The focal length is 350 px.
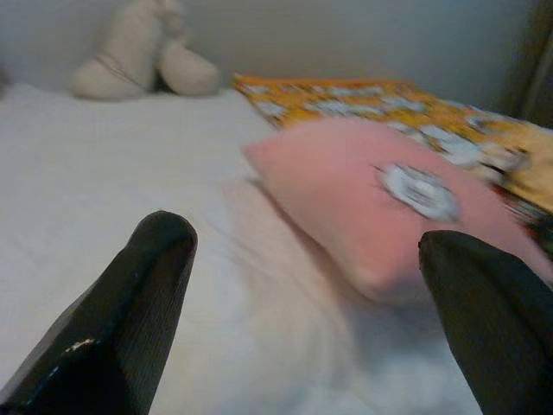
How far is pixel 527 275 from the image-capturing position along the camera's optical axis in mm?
71

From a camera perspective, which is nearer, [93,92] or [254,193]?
[254,193]

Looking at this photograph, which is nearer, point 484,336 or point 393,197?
point 484,336

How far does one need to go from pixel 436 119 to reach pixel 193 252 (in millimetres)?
1038

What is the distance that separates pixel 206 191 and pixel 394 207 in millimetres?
338

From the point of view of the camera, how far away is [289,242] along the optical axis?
457 mm

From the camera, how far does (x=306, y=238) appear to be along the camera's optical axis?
1.516 ft

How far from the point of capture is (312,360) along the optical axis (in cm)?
32.7

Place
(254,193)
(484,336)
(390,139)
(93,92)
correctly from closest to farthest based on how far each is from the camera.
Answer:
(484,336)
(390,139)
(254,193)
(93,92)

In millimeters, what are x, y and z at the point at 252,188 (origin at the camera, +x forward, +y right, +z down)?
(582, -43, -32)

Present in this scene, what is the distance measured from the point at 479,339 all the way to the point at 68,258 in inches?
17.10

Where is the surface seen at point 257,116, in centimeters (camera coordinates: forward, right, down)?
(94.9, -5.8, -24.7)

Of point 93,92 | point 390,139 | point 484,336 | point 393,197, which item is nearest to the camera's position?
point 484,336

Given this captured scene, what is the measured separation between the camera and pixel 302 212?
408 millimetres

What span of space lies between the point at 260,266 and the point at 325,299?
0.086 meters

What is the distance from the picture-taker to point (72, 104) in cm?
94.6

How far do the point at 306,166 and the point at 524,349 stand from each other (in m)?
0.362

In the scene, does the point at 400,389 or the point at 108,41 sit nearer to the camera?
the point at 400,389

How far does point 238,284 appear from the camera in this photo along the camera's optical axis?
1.272ft

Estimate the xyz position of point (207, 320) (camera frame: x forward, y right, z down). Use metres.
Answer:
(0.346, -0.070, 0.111)

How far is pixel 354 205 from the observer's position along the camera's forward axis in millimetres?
328

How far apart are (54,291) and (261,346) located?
0.220 meters

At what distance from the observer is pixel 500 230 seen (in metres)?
0.331
